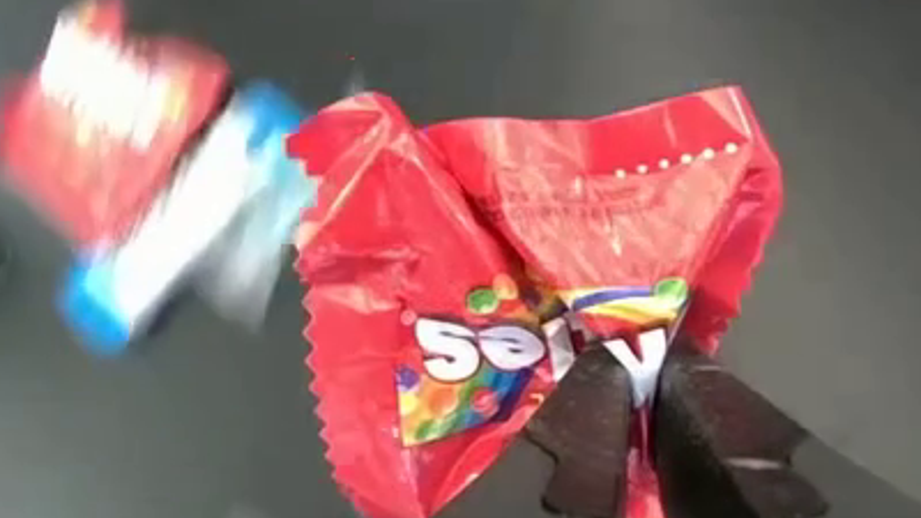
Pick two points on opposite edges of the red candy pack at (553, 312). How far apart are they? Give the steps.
Physical span ≈ 6.7 cm
Endpoints: (312, 317), (738, 309)
Span in pixels = √((738 − 312)² + (317 − 309)²) = 426 px
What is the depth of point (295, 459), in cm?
24.2
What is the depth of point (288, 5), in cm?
29.0
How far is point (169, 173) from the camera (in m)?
0.268
